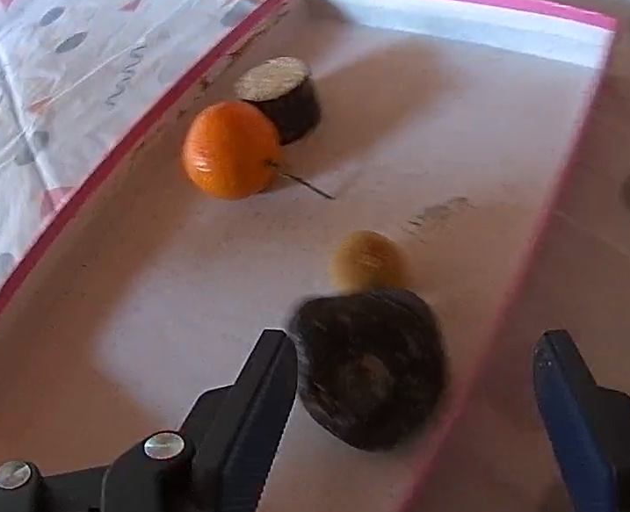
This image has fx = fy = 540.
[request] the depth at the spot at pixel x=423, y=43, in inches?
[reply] 10.3 in
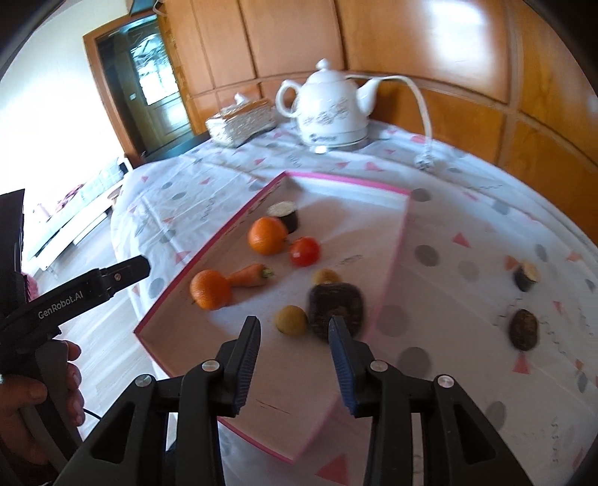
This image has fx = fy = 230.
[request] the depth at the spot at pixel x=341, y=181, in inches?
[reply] 11.7 in
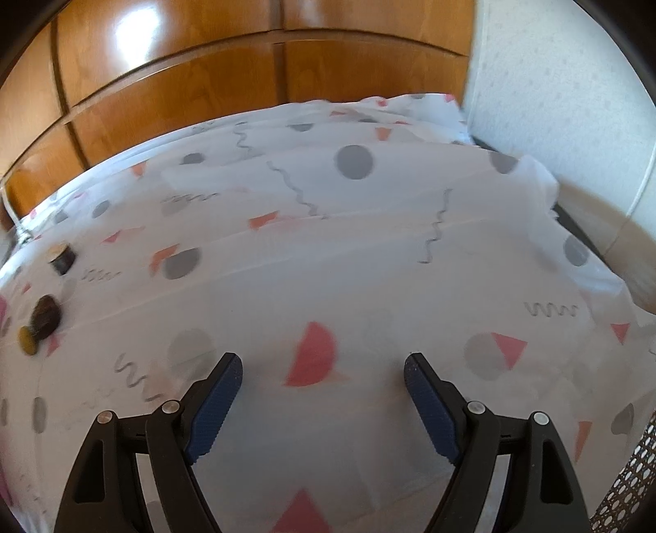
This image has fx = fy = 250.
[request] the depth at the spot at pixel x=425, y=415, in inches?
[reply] 3.3 in
